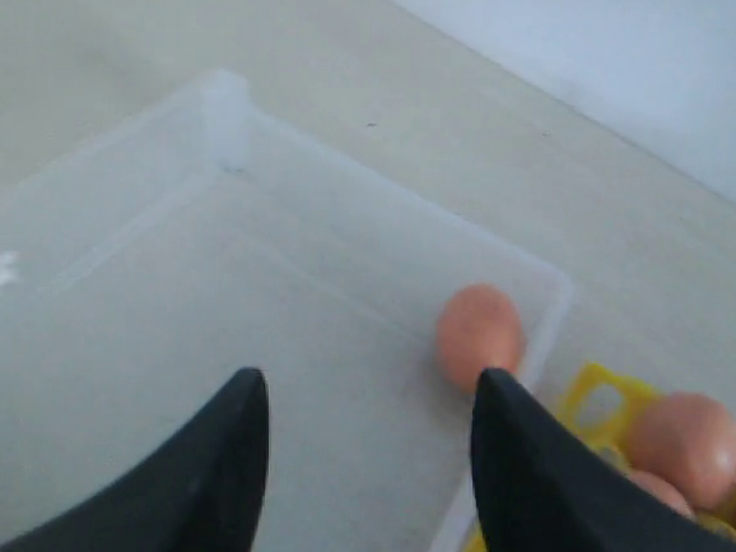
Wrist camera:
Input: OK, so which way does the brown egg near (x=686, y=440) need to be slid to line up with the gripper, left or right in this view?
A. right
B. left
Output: B. left
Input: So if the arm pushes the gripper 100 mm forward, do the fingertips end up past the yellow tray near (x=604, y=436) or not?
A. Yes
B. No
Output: B. No
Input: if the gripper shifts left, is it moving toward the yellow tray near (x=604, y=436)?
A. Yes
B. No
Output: B. No
